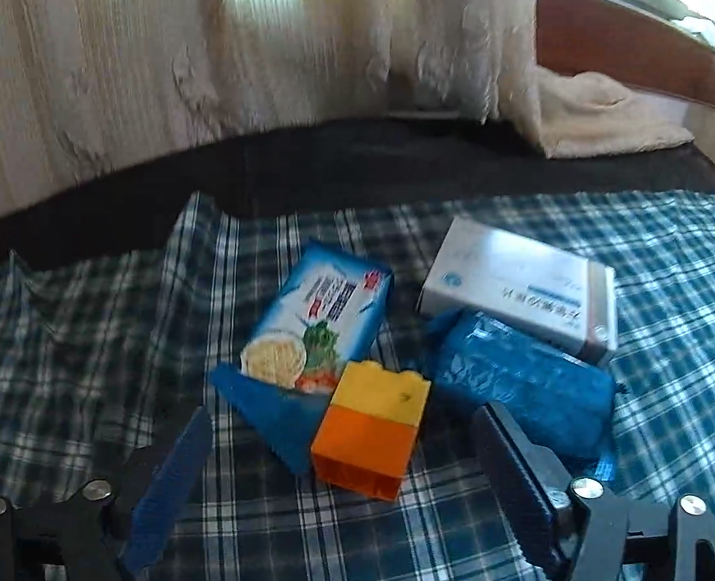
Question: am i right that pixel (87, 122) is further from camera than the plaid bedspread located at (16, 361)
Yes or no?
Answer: yes

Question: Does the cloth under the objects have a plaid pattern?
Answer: Yes, the cloth has a plaid pattern.

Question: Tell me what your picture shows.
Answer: It shows a toy-like orange-and-yellow block between my gripper fingers, with two blue packets and a white box nearby on a plaid cloth.

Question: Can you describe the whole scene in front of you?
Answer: I see a dark blue-green plaid cloth with an orange-and-yellow block, two blue packets and a white box lying on it. My two gripper fingers reach in from the bottom of the view, on either side of the block. Behind the cloth there is a dark surface and some pale beige fabric hanging down.

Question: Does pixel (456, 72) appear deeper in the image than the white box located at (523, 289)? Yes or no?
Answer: yes

